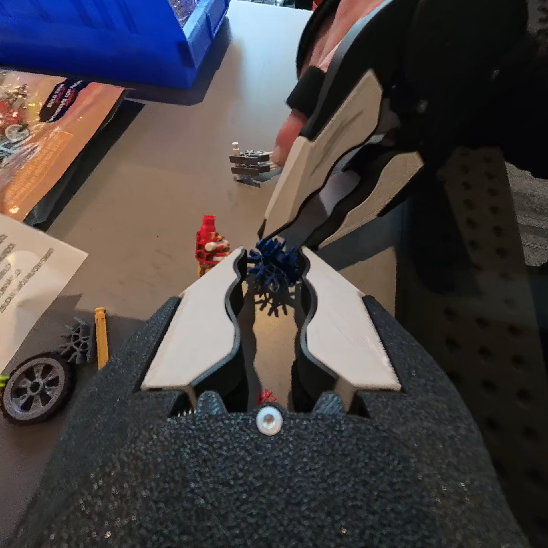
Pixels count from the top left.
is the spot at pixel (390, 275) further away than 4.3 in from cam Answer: Yes
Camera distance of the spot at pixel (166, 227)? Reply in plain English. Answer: It's 8.4 in away.
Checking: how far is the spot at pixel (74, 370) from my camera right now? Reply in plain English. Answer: It's about 6.6 in away.
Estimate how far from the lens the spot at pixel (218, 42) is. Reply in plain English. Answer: 12.7 in from the camera.
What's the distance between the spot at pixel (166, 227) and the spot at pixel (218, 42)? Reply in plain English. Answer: ~11.9 in
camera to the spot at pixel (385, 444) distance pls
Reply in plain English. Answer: 1.9 in or so.
